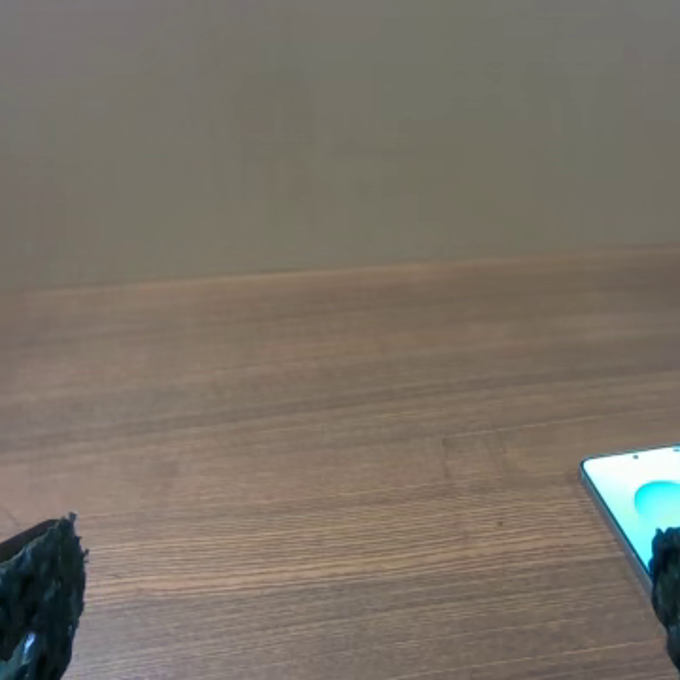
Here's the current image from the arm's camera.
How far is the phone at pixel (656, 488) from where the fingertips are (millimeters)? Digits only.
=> 281
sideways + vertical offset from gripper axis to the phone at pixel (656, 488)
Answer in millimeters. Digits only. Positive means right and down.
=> [148, 144]
